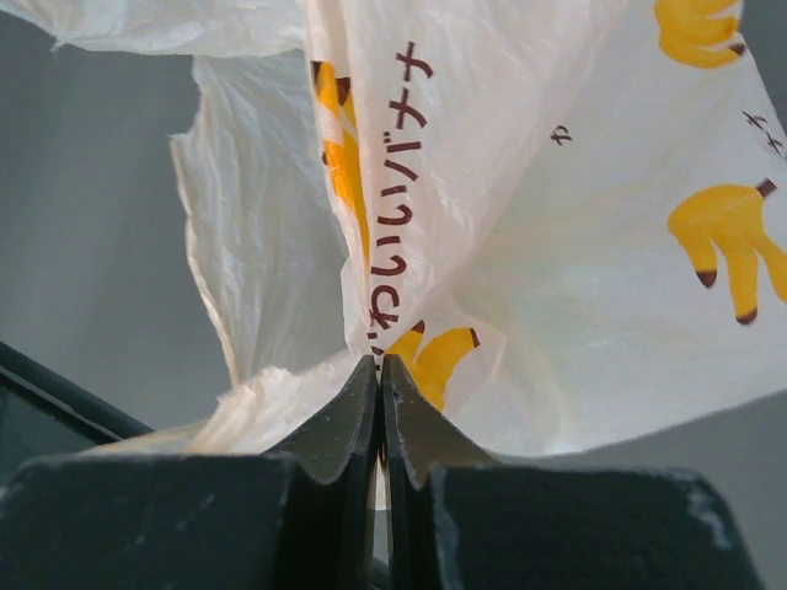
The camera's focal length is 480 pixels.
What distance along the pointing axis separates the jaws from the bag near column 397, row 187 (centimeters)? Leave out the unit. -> 4.9
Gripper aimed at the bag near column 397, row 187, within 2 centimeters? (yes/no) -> no
